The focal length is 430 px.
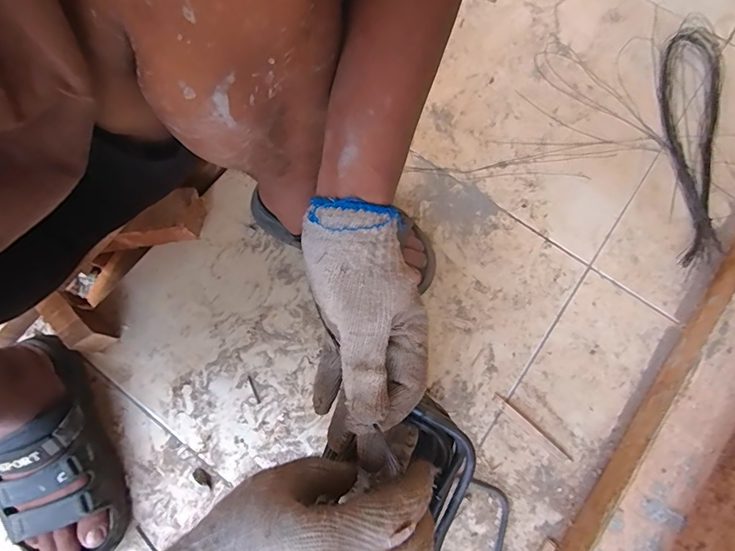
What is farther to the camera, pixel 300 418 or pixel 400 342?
pixel 300 418

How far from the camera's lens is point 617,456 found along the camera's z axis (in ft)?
1.64

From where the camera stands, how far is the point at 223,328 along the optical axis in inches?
21.91

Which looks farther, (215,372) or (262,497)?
(215,372)

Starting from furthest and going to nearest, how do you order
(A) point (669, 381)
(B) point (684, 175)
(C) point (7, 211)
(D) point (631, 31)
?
(D) point (631, 31)
(B) point (684, 175)
(A) point (669, 381)
(C) point (7, 211)

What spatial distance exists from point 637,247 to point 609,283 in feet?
0.23

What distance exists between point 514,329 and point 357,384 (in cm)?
37.2

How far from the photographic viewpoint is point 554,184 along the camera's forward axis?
24.67 inches

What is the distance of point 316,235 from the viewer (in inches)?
10.51

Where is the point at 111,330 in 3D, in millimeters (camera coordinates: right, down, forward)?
(-326, 70, 544)

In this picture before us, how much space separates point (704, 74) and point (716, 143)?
14.7 cm

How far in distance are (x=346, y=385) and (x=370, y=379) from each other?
0.59 inches

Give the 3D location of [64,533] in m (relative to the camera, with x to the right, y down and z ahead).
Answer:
(-0.322, 0.275, 0.455)

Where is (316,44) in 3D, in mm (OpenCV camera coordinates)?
(-27, -120, 223)

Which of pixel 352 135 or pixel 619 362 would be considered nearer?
pixel 352 135

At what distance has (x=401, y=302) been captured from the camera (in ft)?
0.85

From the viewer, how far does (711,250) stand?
57.6 cm

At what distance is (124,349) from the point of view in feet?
1.79

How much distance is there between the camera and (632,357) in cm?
55.6

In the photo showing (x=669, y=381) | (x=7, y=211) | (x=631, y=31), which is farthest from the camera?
(x=631, y=31)

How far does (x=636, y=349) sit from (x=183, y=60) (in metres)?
0.60

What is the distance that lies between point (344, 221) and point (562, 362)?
42.6 cm

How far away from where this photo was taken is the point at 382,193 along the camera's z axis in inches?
10.21
